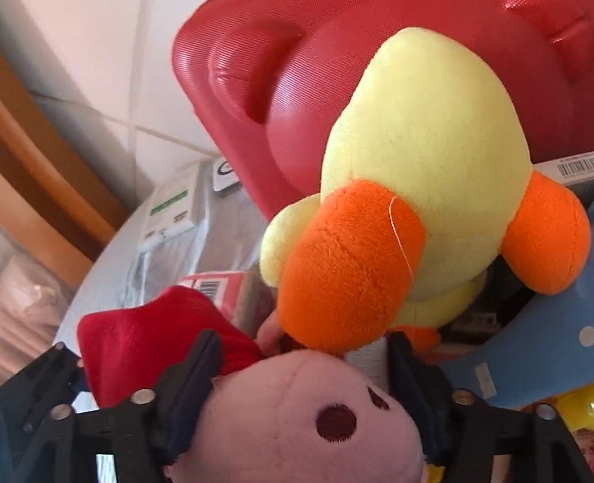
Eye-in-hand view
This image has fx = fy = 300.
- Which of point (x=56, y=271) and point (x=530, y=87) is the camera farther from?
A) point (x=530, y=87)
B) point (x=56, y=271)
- B)
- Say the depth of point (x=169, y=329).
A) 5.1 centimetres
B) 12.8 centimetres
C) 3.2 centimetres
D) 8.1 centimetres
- B)
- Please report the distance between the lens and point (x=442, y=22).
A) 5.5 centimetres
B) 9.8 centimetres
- B)
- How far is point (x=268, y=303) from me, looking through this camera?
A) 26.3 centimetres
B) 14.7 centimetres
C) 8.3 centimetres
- A)
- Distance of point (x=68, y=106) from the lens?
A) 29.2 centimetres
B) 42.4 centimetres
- B)
